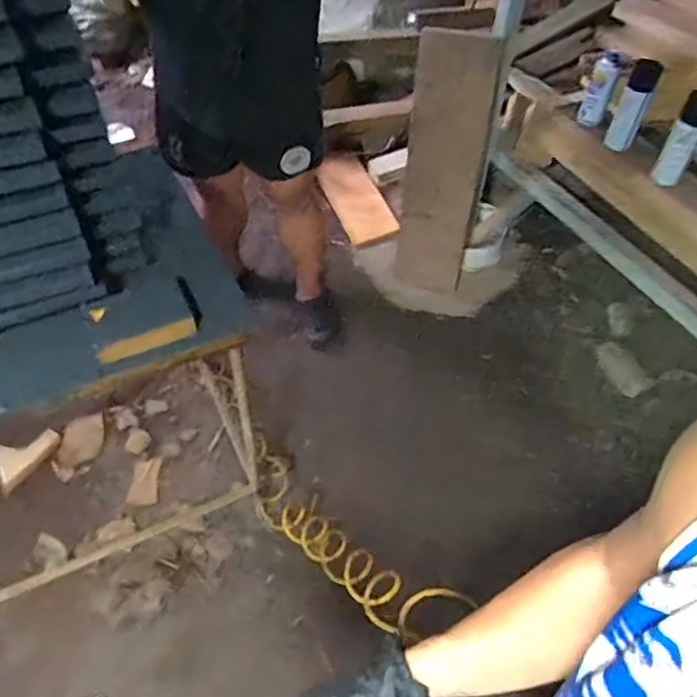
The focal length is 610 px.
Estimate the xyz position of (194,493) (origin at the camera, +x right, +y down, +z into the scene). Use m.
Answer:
(-0.448, 0.422, 1.786)

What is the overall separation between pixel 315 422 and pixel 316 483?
18.8cm

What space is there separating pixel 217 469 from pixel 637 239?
1340mm

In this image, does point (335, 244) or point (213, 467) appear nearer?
point (213, 467)

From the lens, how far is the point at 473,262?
2.307 meters

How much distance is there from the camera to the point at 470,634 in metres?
0.524

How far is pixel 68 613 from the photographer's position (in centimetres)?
146.8

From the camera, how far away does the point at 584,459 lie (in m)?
1.858

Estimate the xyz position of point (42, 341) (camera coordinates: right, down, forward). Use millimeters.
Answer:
(-518, -12, 1038)

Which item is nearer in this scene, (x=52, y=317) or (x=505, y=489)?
(x=52, y=317)

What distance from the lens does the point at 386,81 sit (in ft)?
8.830

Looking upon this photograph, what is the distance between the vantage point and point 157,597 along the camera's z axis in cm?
153.7

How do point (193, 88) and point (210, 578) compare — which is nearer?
point (193, 88)

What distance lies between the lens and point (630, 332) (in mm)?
1928

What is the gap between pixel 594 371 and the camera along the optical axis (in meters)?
1.951

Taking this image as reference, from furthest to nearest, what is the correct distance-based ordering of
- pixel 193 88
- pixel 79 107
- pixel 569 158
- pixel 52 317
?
pixel 569 158 > pixel 193 88 > pixel 52 317 > pixel 79 107

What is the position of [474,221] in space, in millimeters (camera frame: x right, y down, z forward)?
(539, -543, 2611)

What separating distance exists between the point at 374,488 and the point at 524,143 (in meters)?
1.126

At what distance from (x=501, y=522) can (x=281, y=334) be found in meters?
0.915

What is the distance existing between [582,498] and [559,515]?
0.298 feet

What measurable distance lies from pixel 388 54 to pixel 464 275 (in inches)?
40.44

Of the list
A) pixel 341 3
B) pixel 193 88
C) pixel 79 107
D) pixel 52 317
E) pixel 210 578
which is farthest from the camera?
pixel 341 3

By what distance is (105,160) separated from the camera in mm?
973
